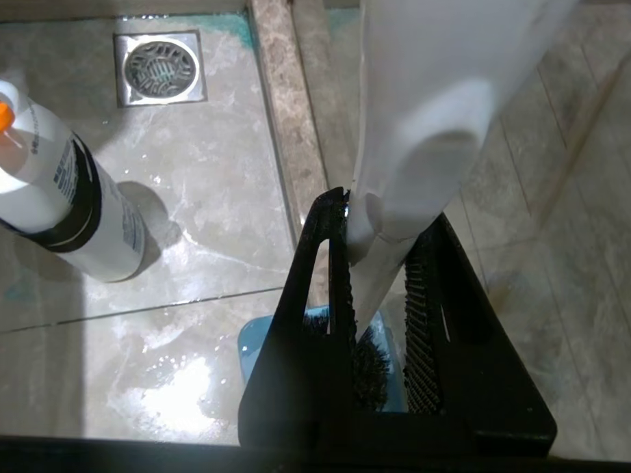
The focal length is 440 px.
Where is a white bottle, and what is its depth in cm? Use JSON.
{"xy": [20, 166], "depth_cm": 24.3}
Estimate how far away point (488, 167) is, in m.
0.546
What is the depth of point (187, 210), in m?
0.484
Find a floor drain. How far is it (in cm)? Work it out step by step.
Pixel: (161, 75)
Opposite edges: (117, 71), (201, 65)
Apparent span = √((201 − 117)² + (71 − 65)²) = 84 px
Physical span ≈ 9.7 cm
Depth = focal length × physical span / apparent span = 440 × 9.7 / 84 = 50.8 cm
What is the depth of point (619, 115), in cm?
60.9
